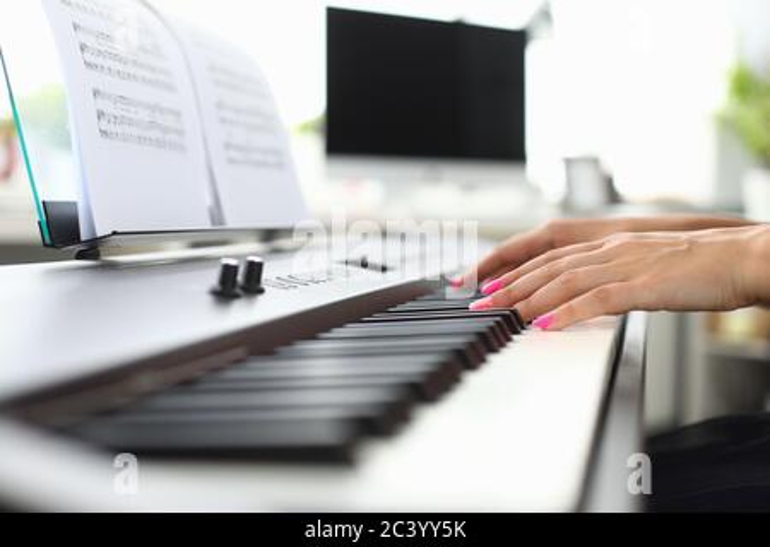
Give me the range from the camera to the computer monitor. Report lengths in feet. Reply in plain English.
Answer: The camera sees the computer monitor at a depth of 10.2 ft.
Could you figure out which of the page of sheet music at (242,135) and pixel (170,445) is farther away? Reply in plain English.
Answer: Of the page of sheet music at (242,135) and pixel (170,445), the one sitting further away is the page of sheet music at (242,135).
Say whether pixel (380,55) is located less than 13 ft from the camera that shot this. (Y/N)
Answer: Y
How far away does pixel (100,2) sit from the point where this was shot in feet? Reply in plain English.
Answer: The camera depth at pixel (100,2) is 5.3 ft.
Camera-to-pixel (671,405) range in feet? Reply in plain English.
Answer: Pixel (671,405) is at a depth of 11.6 ft.
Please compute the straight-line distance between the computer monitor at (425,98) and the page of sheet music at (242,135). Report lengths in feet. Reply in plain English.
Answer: Going straight from the computer monitor at (425,98) to the page of sheet music at (242,135) covers 4.2 ft.
